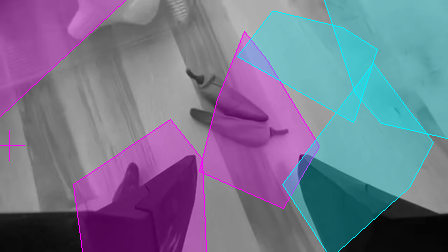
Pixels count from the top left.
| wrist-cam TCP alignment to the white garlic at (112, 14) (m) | left by 0.087, then up by 0.073 |
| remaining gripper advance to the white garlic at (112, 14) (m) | 0.071 |
